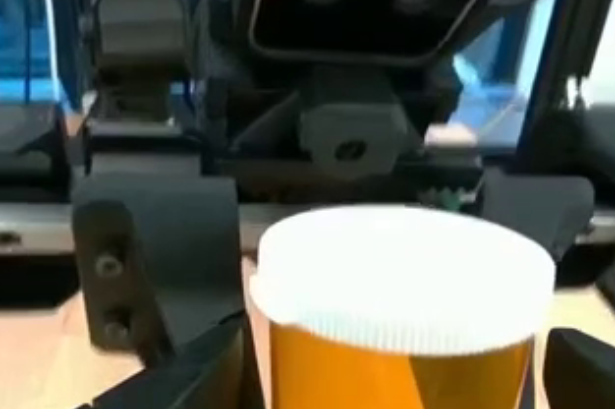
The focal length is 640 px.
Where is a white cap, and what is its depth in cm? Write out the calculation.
Position in the image: (391, 278)
Edges: (258, 263), (553, 296)
Apparent size = sqrt((553 - 258)^2 + (296 - 263)^2) = 297 px
Real size: about 4.2 cm
Distance = focal length * real size / apparent size = 640 * 4.2 / 297 = 9.1 cm
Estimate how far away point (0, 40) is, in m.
2.713
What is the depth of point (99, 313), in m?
0.136
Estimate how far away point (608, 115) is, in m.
0.152
